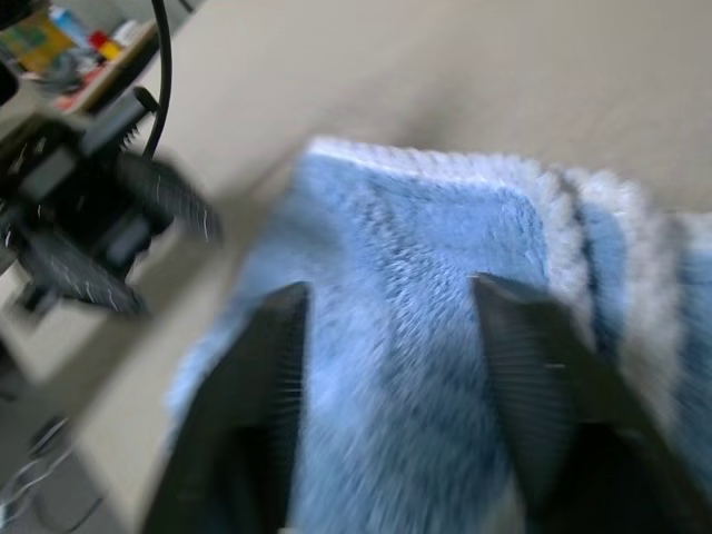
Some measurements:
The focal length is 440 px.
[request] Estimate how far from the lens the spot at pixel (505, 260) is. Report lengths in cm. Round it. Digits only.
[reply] 11
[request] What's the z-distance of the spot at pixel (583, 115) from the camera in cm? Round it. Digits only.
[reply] 16
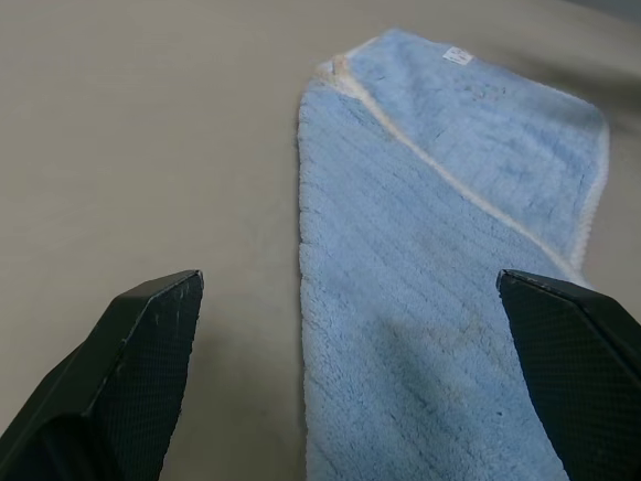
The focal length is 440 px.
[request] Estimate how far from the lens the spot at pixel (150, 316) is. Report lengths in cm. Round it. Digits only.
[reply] 7
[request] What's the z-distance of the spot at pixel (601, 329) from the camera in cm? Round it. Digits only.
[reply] 7
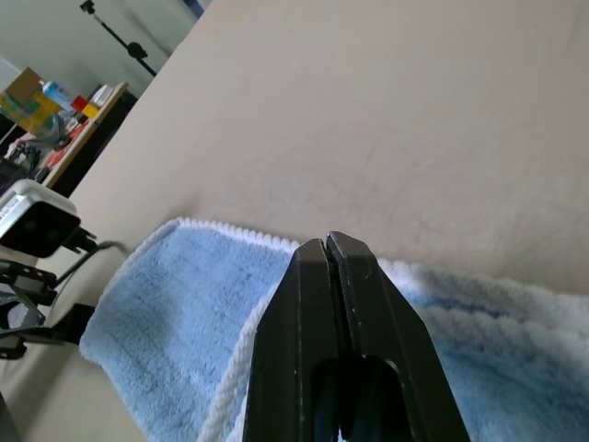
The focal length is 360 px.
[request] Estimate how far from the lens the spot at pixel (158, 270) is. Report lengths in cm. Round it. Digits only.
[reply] 25
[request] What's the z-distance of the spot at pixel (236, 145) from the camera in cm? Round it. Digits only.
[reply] 29
